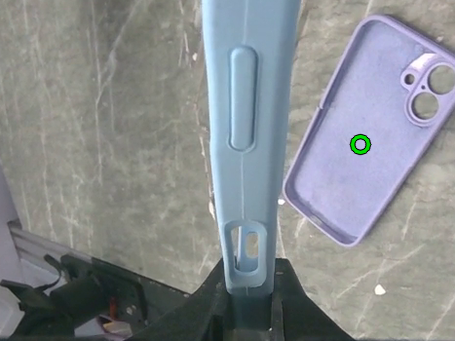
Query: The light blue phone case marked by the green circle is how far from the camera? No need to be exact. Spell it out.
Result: Twenty-nine centimetres.
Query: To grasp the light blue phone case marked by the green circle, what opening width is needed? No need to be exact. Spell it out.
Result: Eight centimetres.
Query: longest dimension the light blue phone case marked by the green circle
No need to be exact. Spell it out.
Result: Fifteen centimetres.
